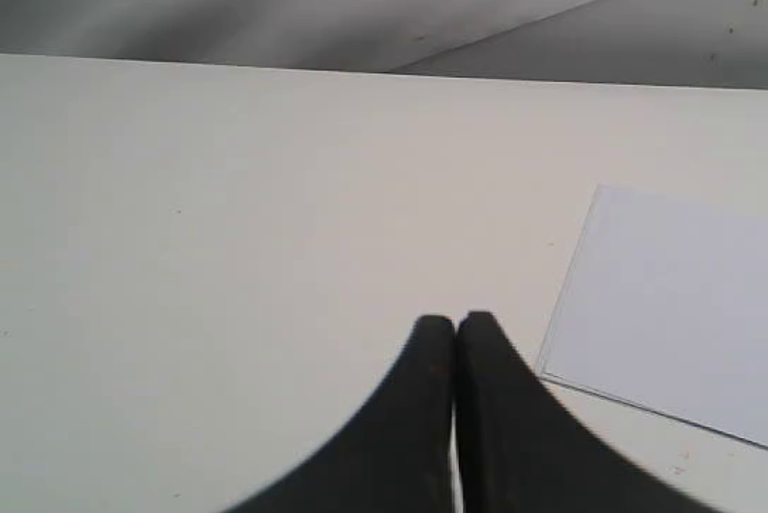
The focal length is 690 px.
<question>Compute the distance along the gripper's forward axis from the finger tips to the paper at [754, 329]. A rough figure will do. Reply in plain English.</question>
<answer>The fingertips would come level with the paper at [754, 329] after a forward move of 27 cm.</answer>
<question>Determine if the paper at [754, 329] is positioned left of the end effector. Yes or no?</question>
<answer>No.</answer>
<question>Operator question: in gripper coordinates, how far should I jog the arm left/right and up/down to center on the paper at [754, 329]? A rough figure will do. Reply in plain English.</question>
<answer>The alignment correction needed for the paper at [754, 329] in the gripper frame is 18 cm to the right and 14 cm down.</answer>
